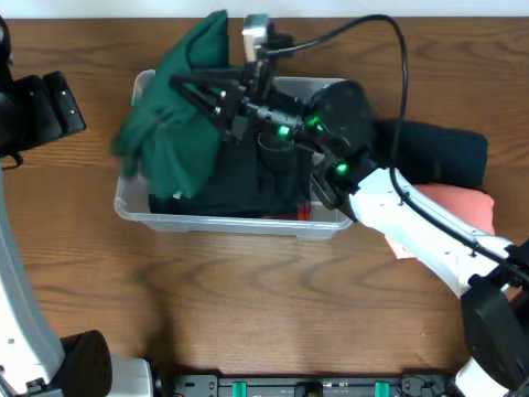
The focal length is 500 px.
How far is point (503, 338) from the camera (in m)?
0.438
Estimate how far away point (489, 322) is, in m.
0.430
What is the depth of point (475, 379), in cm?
61.2
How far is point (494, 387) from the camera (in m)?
0.574
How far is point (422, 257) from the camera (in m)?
0.523
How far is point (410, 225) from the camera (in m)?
0.513
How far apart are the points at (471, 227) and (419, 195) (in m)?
0.067
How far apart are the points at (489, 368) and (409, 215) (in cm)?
16.6
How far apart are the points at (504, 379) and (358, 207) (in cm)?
22.3
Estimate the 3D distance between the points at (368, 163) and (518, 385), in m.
0.271
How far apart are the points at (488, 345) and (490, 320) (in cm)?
3.9
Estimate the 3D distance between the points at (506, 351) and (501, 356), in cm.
0.7
